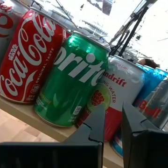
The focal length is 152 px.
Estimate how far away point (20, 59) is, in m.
0.19
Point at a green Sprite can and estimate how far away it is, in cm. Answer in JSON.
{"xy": [73, 80], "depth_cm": 18.6}
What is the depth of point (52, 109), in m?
0.19
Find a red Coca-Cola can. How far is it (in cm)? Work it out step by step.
Location: (29, 55)
Edge pixels: (7, 98), (49, 17)
Size in the image = sqrt((49 - 7)**2 + (98 - 17)**2) = 91 px
Actual size ~ 11.8 cm
Depth = focal length * actual size / size in the image = 152 * 11.8 / 91 = 19.7 cm
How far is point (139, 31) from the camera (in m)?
4.65
